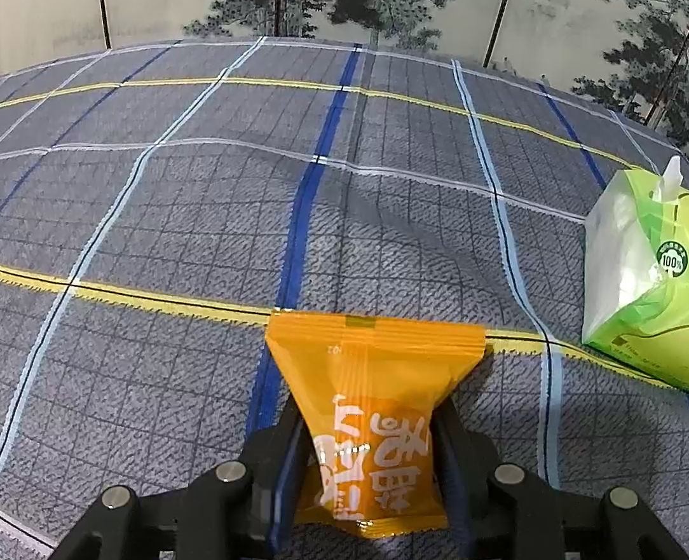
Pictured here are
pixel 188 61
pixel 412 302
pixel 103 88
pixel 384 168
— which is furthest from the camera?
pixel 188 61

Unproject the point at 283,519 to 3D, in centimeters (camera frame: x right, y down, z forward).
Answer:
(-1.3, 4.8, 6.8)

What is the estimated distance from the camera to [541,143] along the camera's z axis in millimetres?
267

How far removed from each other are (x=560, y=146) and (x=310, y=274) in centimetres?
24.4

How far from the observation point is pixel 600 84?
745mm

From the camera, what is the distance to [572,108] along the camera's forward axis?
1.108ft

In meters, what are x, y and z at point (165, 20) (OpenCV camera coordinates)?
(-0.440, -0.626, 0.718)

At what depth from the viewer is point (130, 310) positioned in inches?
5.63

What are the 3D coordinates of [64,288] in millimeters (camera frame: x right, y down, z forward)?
(-129, 2, 146)

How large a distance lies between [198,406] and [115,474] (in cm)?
4.0

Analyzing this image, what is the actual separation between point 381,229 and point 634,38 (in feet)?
3.249

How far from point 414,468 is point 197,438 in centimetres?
7.2

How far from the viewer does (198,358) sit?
0.437ft

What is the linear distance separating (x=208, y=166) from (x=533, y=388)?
19.3 cm

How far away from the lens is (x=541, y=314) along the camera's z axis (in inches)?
6.27

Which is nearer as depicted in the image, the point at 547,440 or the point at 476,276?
the point at 547,440

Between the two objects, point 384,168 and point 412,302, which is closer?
point 412,302

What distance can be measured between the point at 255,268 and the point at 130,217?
0.258 ft

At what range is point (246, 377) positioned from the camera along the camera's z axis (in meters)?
0.130

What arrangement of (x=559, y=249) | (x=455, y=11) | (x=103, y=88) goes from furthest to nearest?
(x=455, y=11) → (x=103, y=88) → (x=559, y=249)

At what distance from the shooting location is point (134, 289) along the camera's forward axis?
0.150 meters

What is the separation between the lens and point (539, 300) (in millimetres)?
165

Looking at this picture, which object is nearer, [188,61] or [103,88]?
[103,88]
